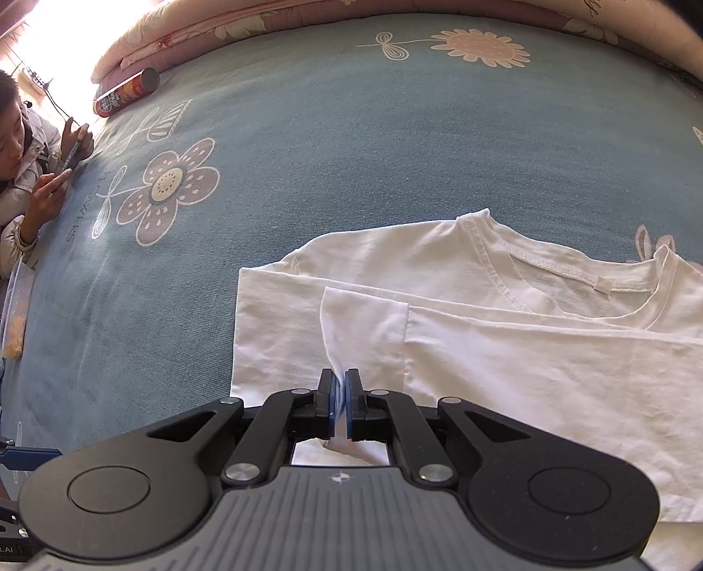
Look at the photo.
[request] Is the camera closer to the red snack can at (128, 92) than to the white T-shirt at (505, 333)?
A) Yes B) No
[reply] B
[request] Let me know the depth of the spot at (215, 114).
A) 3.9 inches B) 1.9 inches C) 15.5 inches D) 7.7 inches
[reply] C
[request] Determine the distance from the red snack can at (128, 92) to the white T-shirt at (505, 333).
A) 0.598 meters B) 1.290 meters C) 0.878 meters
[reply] C
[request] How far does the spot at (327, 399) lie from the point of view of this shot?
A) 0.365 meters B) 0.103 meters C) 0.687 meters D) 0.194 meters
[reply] B
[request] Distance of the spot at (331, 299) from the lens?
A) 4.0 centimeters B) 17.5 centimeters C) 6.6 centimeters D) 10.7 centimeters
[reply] B
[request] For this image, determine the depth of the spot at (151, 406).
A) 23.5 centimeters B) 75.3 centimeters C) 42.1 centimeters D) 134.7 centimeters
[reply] A
